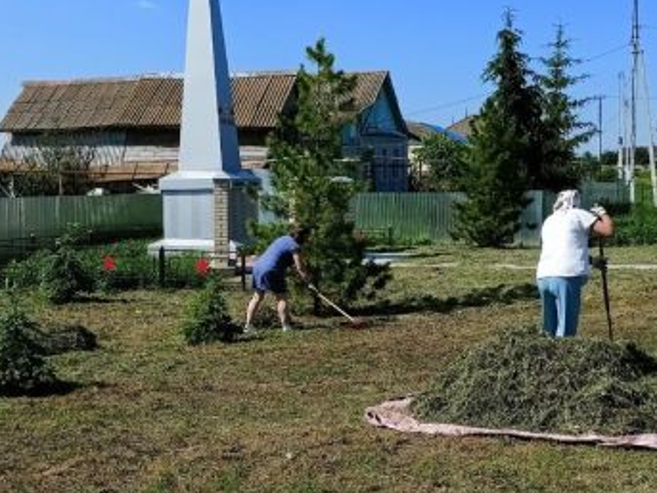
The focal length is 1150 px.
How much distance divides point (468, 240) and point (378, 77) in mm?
16780

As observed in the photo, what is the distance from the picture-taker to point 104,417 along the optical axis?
8.21 meters

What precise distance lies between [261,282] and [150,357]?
6.59 ft

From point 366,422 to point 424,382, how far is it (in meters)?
1.75

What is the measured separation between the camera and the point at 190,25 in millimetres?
17989

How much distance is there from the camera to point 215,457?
270 inches

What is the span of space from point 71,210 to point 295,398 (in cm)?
1626

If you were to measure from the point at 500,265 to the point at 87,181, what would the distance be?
51.3 ft

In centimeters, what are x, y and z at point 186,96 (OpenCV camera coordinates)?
(-225, -237, 1824)

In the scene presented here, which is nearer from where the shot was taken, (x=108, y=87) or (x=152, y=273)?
(x=152, y=273)

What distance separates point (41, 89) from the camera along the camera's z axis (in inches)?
1700

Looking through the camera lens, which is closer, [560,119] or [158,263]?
[158,263]

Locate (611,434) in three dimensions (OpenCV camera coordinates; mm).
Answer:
(1730, 1147, 7082)

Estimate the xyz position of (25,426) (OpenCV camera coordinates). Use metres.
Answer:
(-2.10, 1.25, 7.92)

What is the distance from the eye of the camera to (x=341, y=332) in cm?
1261

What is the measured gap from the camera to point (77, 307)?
15.7 meters

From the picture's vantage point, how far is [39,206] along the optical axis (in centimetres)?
2260

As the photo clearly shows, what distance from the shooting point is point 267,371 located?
10.1 meters

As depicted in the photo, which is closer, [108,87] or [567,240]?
[567,240]

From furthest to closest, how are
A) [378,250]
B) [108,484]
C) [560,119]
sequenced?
[560,119], [378,250], [108,484]

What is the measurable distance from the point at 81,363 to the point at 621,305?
286 inches

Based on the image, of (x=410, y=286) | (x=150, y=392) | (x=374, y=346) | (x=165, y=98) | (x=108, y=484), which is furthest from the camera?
(x=165, y=98)

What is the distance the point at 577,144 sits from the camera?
32285 millimetres
